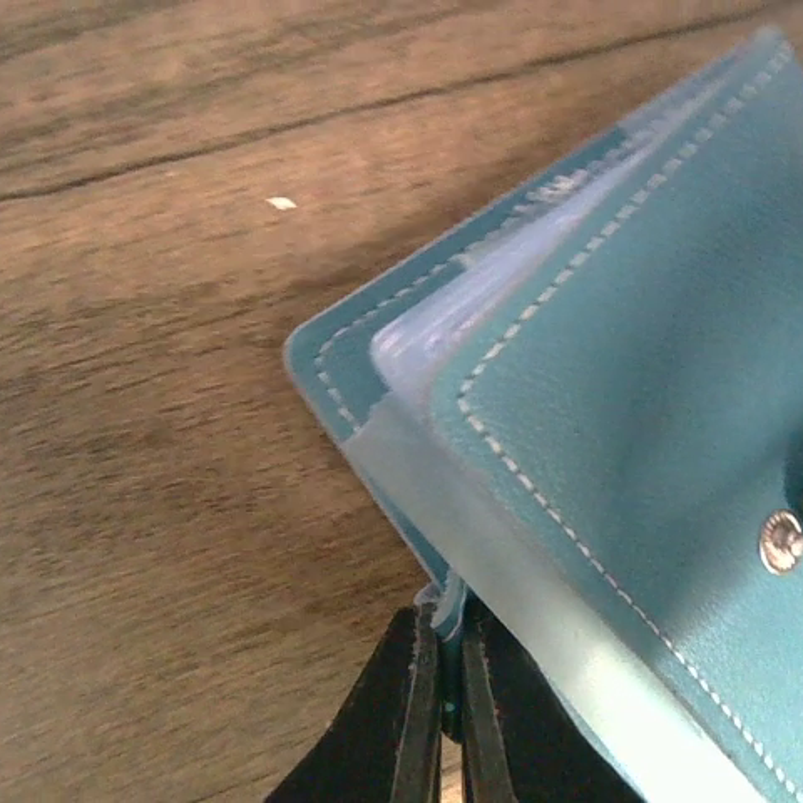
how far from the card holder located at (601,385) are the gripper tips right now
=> Approximately 4.6 centimeters
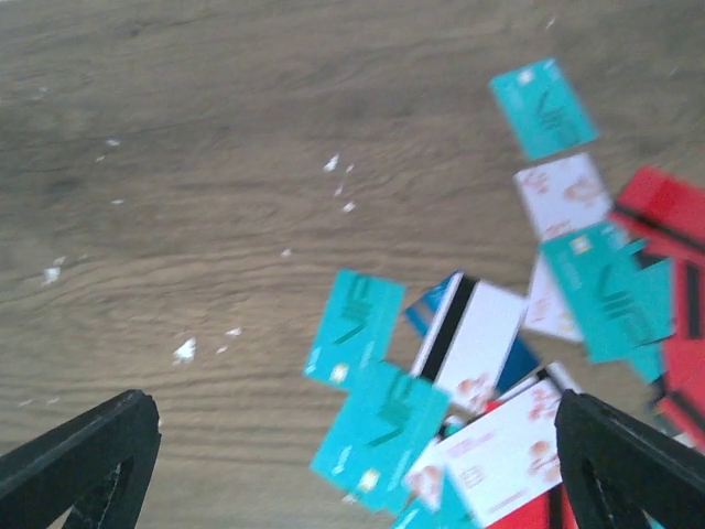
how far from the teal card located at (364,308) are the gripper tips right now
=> Approximately 22.9 centimeters
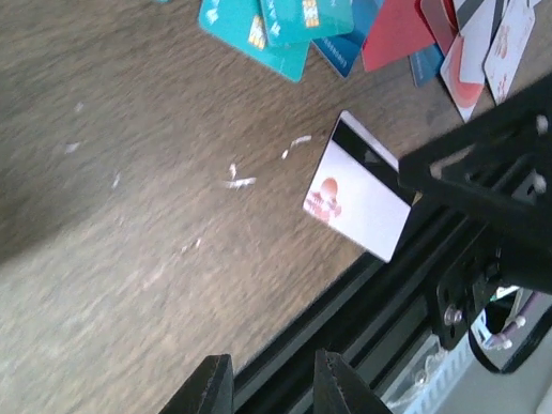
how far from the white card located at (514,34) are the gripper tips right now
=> Approximately 33.0 centimeters
